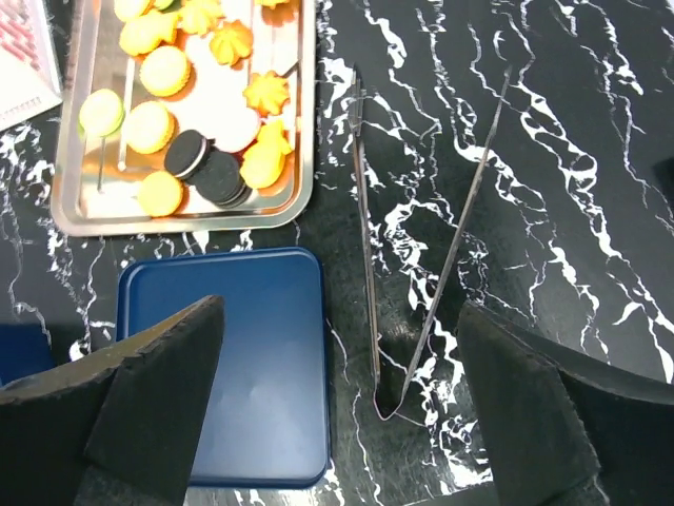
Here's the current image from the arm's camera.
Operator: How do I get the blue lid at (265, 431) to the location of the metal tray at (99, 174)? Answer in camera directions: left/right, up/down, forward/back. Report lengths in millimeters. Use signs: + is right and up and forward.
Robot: -174, 220, 68
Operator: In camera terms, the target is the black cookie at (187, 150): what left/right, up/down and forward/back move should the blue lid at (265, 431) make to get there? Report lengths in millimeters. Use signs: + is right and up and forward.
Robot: -73, 233, 30
